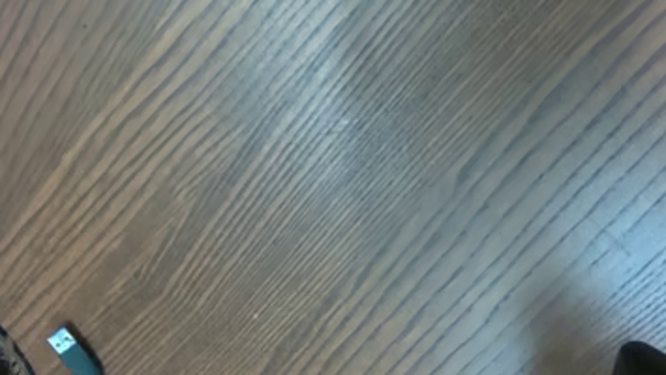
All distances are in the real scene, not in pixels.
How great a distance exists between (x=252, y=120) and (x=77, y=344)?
18.4 cm

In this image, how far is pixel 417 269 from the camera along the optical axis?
33.5 cm

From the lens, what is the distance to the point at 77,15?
31.3 cm

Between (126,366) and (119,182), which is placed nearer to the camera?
(119,182)

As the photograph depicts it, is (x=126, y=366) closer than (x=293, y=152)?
No

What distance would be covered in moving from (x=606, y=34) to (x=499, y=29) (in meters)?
0.049

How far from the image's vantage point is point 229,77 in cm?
31.4

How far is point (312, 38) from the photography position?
303 mm

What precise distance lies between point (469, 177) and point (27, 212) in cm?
25.5

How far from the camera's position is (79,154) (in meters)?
0.338

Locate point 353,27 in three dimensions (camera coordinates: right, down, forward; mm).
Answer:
(10, -80, 298)

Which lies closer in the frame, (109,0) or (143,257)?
(109,0)

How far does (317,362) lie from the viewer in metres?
0.361

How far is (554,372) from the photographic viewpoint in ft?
1.129

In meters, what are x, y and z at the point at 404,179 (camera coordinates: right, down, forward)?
(0.037, -0.005, 0.320)

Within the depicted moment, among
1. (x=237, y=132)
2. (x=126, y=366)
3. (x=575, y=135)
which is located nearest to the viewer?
(x=575, y=135)

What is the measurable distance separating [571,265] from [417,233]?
0.081 meters

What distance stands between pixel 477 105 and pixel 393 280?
10.6cm

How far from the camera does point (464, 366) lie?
350 mm

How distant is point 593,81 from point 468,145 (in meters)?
0.067

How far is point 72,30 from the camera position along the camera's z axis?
0.316 meters

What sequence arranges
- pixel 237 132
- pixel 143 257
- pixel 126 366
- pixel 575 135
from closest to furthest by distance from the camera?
pixel 575 135, pixel 237 132, pixel 143 257, pixel 126 366

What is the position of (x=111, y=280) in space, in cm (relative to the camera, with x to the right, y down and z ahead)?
(-13.1, 5.5, 36.1)
